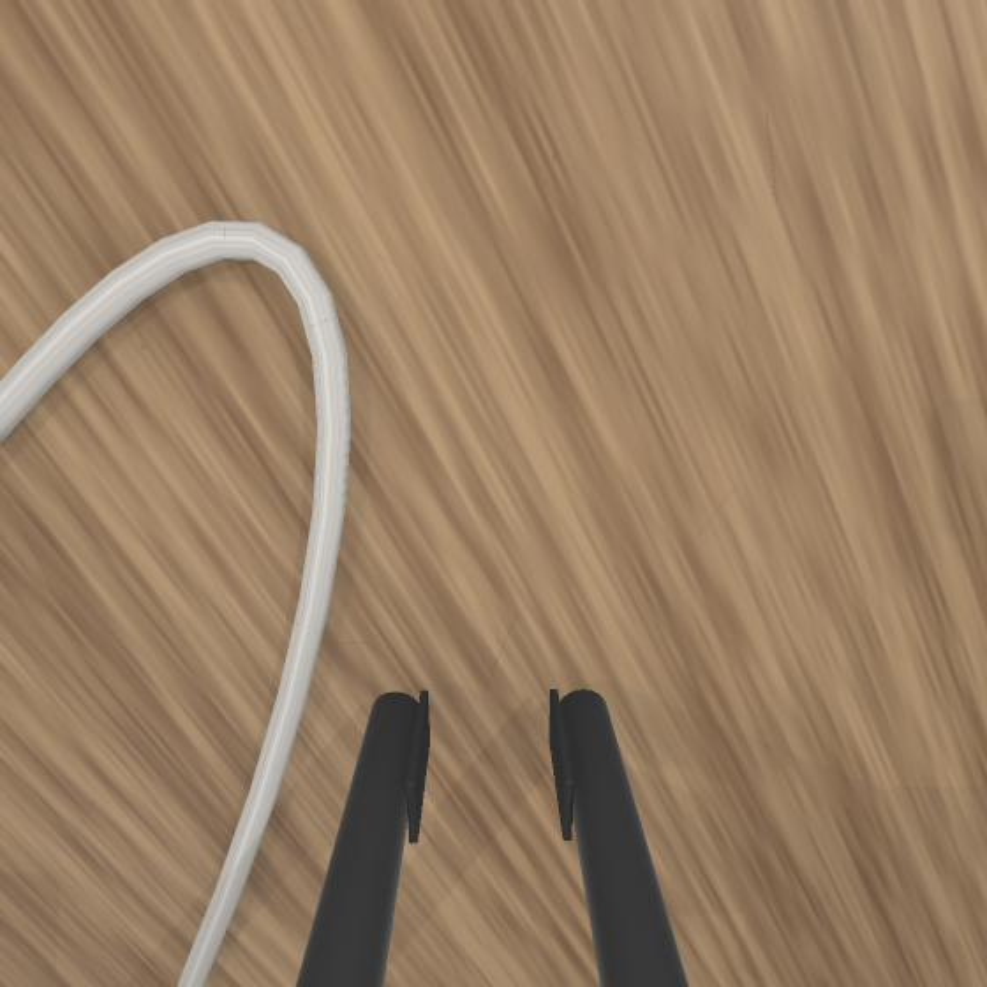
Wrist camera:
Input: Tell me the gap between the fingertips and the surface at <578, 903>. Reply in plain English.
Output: About 6.9 cm straight-line.
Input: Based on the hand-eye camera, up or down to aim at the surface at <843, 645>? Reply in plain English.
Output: Camera frame says up.
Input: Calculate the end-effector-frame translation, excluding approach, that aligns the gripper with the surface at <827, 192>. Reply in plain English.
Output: Slide 6.4 cm right and 11.0 cm up.
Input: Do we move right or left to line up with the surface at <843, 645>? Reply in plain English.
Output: My answer: right.
